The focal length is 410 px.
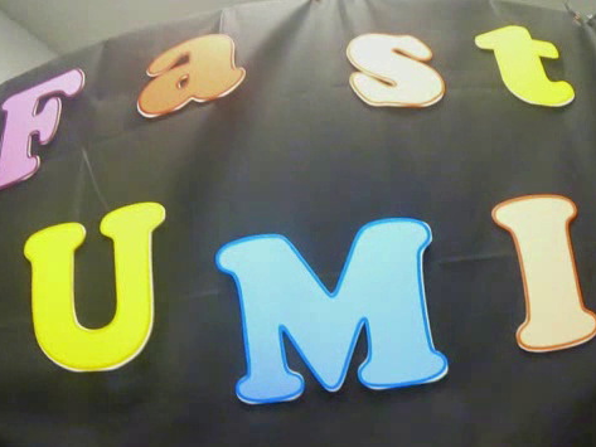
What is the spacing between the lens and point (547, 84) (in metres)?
0.705

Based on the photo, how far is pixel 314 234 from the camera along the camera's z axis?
2.089ft

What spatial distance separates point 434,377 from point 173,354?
425 mm

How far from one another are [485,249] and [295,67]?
51.4 cm

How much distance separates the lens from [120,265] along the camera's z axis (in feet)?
2.163

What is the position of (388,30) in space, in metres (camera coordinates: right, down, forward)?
(0.176, -0.486, 0.771)

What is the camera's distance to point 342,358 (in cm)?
57.5

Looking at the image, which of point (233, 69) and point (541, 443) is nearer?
point (541, 443)

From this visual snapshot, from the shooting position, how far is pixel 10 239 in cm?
68.8

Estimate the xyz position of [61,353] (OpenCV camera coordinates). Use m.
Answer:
(-0.446, 0.238, 0.622)

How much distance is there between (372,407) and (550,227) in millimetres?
459

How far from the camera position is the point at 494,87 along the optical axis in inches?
27.48

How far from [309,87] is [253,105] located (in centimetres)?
10.6

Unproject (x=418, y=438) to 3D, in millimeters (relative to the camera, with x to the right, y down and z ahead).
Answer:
(192, 379, 533)

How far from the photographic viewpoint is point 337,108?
0.699m

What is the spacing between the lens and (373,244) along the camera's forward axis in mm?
618

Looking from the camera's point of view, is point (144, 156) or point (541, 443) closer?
point (541, 443)

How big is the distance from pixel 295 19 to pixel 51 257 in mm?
734

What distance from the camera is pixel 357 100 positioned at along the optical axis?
27.67 inches

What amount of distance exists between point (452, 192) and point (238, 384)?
49.7 centimetres
